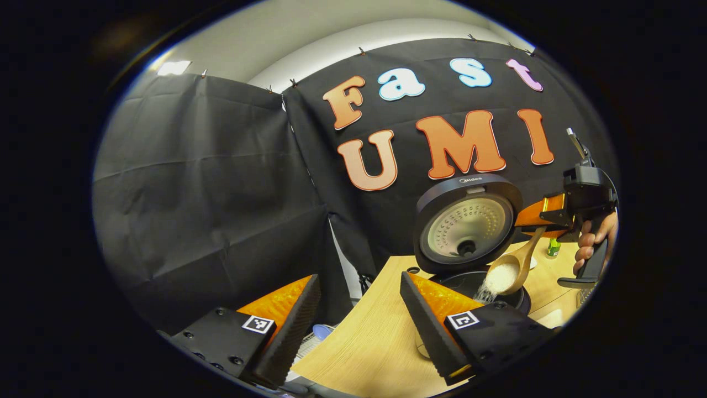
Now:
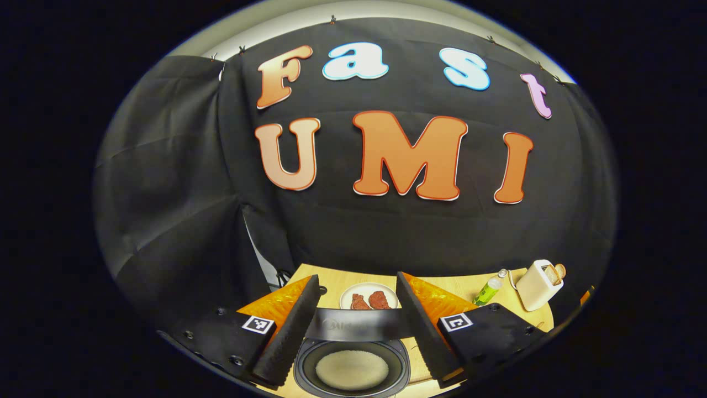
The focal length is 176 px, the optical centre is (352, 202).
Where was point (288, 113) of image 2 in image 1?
[363, 130]
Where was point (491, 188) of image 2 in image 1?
[527, 154]
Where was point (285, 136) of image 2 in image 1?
[366, 147]
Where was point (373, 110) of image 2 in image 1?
[427, 117]
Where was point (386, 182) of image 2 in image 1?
[452, 166]
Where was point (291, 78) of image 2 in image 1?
[358, 103]
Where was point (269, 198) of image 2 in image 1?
[351, 206]
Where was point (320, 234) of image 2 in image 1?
[407, 225]
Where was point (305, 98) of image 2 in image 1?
[374, 116]
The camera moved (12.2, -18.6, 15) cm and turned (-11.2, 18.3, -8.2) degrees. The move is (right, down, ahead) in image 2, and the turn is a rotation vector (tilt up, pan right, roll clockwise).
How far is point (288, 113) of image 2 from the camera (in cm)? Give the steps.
In image 1: (363, 130)
Lens distortion: too large to triangulate
Depth: about 55.6 cm
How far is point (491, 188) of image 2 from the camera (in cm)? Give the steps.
In image 1: (527, 154)
Lens distortion: too large to triangulate
Depth: about 48.2 cm
